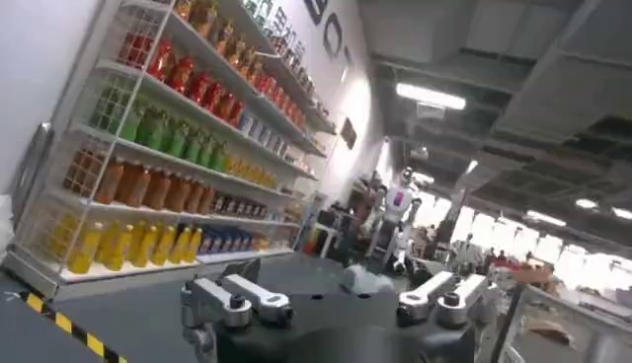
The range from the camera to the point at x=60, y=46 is 4.2 ft.
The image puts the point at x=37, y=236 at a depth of 4.5 ft.
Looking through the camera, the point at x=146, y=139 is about 5.1 ft away.
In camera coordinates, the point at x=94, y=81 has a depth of 4.6 ft.
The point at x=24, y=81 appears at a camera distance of 4.0 ft.
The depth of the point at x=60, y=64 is 4.3 ft.
